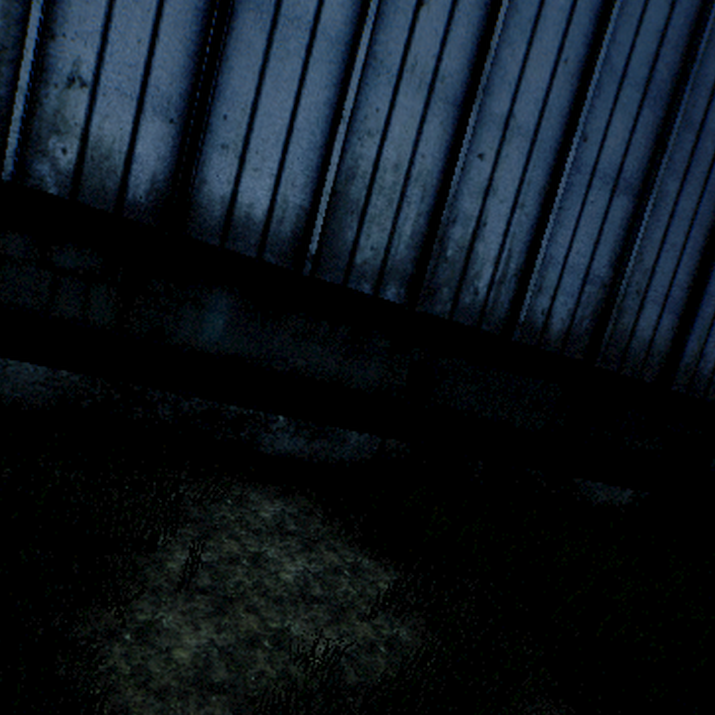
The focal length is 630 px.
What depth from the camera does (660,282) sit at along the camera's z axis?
29.8ft

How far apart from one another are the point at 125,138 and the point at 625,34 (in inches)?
241

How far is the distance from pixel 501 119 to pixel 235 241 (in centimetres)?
349

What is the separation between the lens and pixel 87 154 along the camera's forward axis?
20.3ft

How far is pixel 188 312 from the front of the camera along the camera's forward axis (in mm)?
6806

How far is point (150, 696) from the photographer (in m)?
3.67

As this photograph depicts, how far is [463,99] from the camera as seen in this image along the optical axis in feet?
24.9

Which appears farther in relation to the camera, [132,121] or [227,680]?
[132,121]

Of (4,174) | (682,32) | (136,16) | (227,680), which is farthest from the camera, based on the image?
(682,32)

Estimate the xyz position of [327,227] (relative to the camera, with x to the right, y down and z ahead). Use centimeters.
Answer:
(-33, -137, 715)

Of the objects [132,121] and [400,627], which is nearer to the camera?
[400,627]

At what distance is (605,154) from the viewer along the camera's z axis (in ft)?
27.7

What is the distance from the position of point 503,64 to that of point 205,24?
3357mm

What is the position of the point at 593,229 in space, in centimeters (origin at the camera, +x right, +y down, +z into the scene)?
(307, -160, 853)

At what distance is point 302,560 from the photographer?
18.7 ft

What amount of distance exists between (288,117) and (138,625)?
202 inches

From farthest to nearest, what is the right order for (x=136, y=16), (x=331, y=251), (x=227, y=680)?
(x=331, y=251), (x=136, y=16), (x=227, y=680)

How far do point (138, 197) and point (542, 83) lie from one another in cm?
488

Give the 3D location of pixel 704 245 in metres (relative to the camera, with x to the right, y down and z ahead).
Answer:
(4.93, -1.52, 9.31)

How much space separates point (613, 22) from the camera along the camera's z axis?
809 cm

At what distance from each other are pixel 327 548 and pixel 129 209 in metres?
3.84

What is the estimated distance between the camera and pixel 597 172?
8.44m
